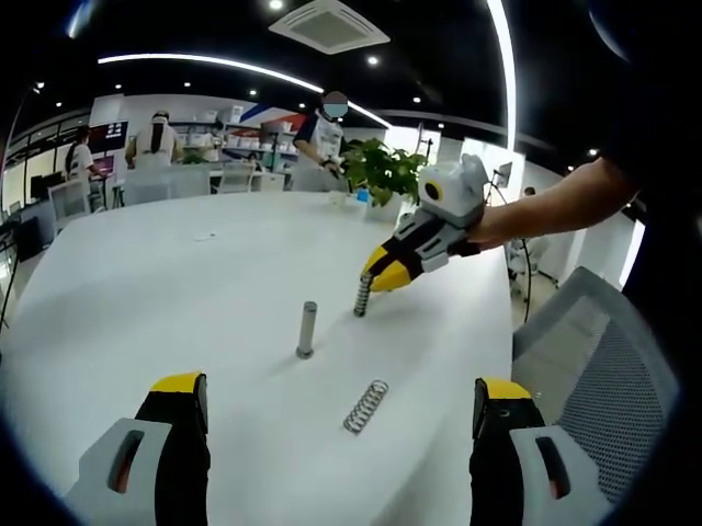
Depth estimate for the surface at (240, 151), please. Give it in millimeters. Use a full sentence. The surface at (240, 151) is at a depth of 4253 mm.
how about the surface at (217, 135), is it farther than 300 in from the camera no
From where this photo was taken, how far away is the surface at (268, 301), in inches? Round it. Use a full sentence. The range from the camera to the surface at (268, 301) is 11 in.
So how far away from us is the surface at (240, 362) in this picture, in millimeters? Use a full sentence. The camera is separated from the surface at (240, 362) by 181 mm.
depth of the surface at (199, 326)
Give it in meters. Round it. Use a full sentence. The surface at (199, 326) has a depth from the camera of 0.21 m.
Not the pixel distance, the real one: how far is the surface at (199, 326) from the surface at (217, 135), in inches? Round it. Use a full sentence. The segment joining the surface at (199, 326) and the surface at (217, 135) has a length of 209 in.
